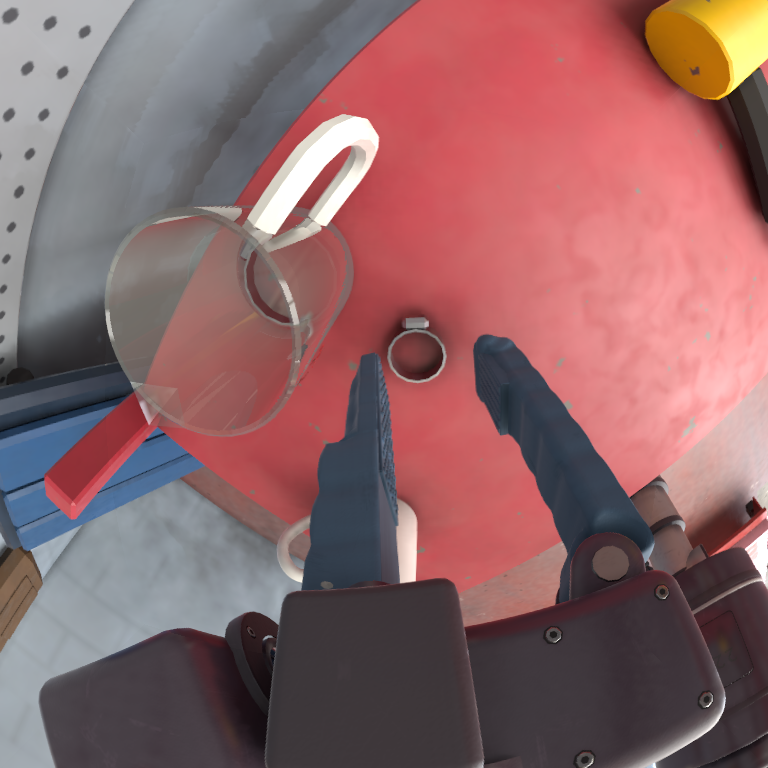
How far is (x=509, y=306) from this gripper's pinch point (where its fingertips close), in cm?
9.1

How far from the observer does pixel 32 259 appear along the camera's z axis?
253 millimetres

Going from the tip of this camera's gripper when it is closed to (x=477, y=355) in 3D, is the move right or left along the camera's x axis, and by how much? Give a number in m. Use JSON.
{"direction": "right", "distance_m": 0.048}

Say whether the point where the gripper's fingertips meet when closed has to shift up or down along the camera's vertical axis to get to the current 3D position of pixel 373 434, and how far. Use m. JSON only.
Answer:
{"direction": "down", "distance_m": 0.022}

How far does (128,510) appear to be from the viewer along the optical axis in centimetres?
128.8

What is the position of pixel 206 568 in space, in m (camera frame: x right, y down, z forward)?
(-0.849, 0.882, 1.394)

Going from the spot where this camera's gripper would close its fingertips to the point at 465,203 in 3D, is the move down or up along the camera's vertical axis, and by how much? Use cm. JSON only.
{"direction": "up", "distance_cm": 10.1}

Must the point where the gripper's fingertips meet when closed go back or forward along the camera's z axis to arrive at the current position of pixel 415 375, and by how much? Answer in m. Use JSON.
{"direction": "forward", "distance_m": 0.032}

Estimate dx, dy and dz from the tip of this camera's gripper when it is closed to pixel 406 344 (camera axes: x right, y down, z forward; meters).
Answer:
(0.014, -0.023, 0.027)

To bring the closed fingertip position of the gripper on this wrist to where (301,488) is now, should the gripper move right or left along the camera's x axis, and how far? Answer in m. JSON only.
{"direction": "left", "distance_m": 0.075}

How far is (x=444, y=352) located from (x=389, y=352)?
3.4cm

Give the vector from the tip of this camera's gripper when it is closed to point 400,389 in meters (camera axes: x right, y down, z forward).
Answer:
(0.011, 0.007, 0.043)

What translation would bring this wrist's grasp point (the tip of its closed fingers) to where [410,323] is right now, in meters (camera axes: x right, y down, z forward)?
(0.015, -0.033, 0.008)

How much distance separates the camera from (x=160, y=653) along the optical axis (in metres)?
0.04

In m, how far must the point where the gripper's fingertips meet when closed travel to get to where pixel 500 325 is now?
0.08

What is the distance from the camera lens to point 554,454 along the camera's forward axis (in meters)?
0.11

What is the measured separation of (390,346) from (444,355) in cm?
3.4

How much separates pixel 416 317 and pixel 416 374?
0.139 ft

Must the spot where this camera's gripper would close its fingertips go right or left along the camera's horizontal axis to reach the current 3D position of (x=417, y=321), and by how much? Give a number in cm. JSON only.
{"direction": "right", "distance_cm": 2.0}

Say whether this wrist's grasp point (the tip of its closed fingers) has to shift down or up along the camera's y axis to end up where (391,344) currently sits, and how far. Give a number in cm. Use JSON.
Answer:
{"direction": "up", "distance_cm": 2.1}
